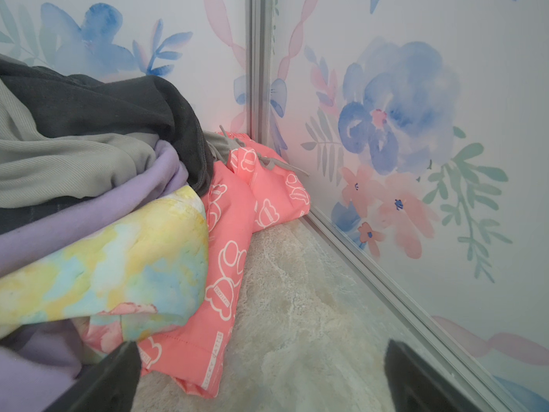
How far does the arm still need to advance before the fingertips are even with the coral-pink cloth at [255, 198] (mm)?
227 millimetres

How far to the left or right of where the gripper is pointing is the coral-pink cloth (mm)?
6 millimetres to the left

